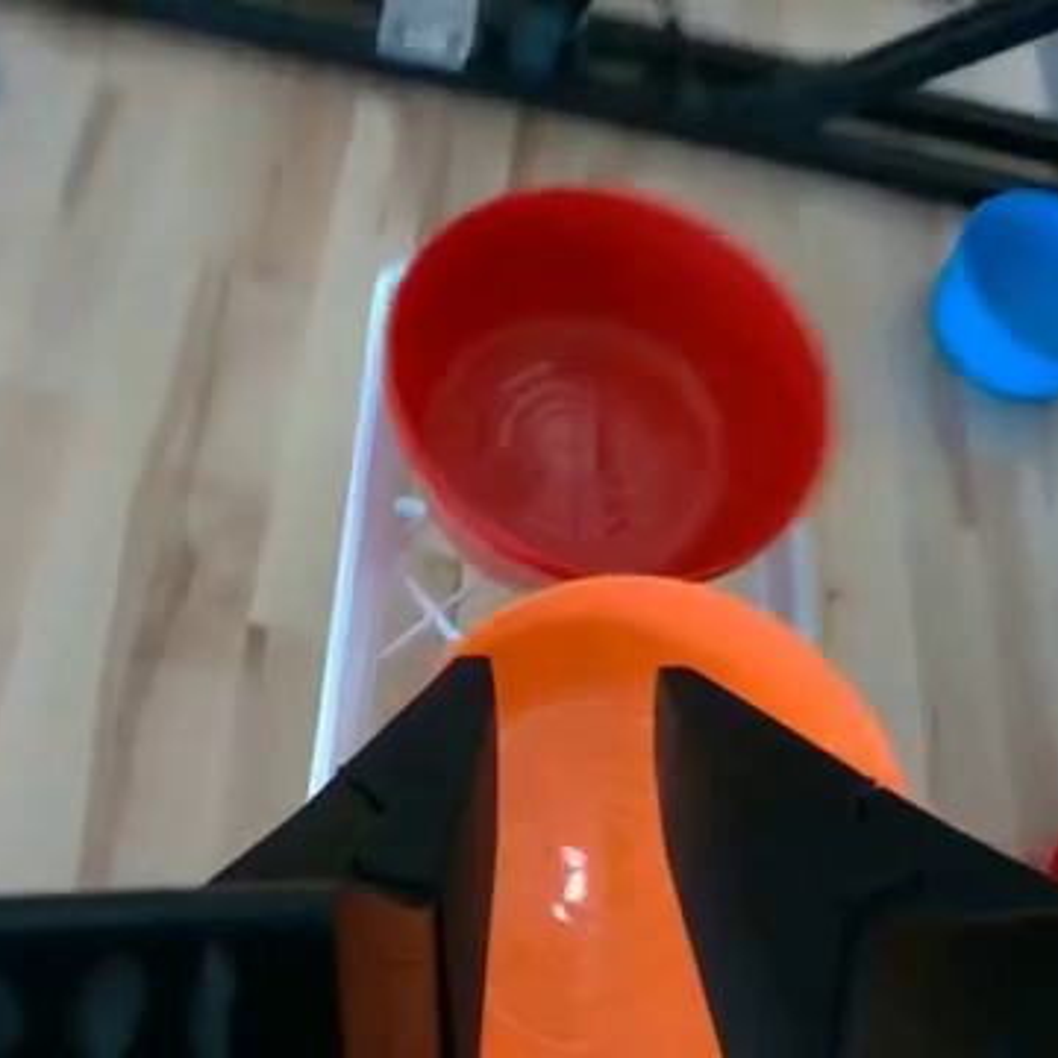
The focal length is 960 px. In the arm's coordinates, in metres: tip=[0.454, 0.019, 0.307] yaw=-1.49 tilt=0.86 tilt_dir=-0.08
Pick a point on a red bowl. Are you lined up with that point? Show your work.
Red bowl: at (601, 383)
Where the gripper would land if lowered straight down: (389, 945)
Gap right in the picture ≈ 0.044 m
Gap up in the picture ≈ 0.147 m
Picture right, in the arm's axes = (cos(yaw), sin(yaw)) = (cos(-1.49), sin(-1.49)) = (0.081, -0.997)
Picture up, in the arm's axes = (-sin(yaw), cos(yaw)) = (0.997, 0.081)
Move = gap right × picture right + gap up × picture up = 0.044 × (0.081, -0.997) + 0.147 × (0.997, 0.081) = (0.150, -0.032) m
New position = tip + move = (0.454, 0.019) + (0.150, -0.032) = (0.604, -0.013) m
Length of the move = √(0.150² + (-0.032)²) = 0.153 m
Lined up (within 0.02 m)? 0.153 ≥ 0.02, so no
